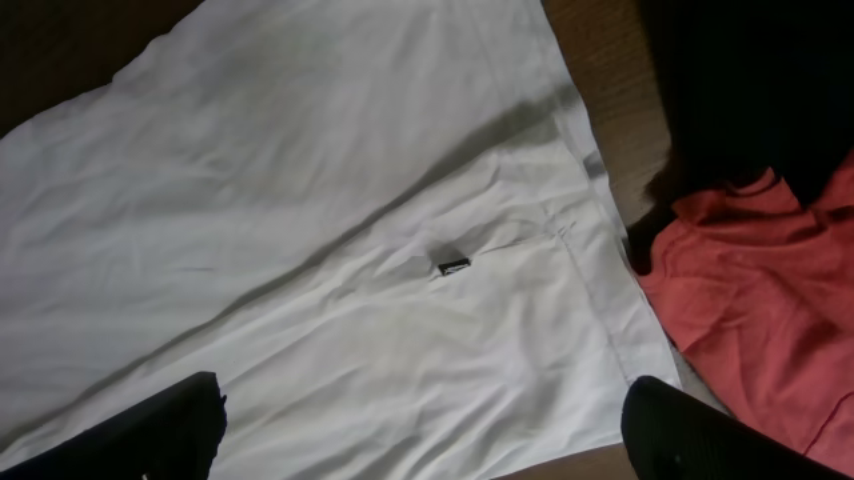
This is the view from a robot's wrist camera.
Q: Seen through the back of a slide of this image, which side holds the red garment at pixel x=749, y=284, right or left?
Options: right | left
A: left
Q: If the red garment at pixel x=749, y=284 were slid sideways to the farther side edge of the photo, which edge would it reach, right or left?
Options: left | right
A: left
